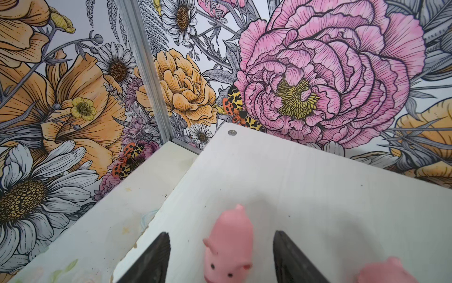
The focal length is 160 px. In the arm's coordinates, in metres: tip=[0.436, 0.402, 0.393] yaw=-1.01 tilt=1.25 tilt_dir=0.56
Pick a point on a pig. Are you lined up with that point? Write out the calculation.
Pig: pixel (228, 247)
Where the gripper would land if lowered vertically: (220, 245)
Error right in the image: about 0.006 m
Error up in the image: about -0.002 m
Image right, in the arm's axes = (cos(yaw), sin(yaw)) = (cos(-1.01), sin(-1.01)) = (0.532, -0.847)
Image up, in the arm's axes = (-sin(yaw), cos(yaw)) = (0.847, 0.532)
Move = error right * image right + error up * image up = 0.006 * (0.532, -0.847) + (-0.002) * (0.847, 0.532) = (0.001, -0.006) m
Target = tip + move = (0.436, 0.402) + (0.001, -0.006) = (0.437, 0.396) m
Length of the move = sqrt(0.001^2 + (-0.006)^2) = 0.006 m
Lined up (within 0.02 m)? 0.006 < 0.02, so yes
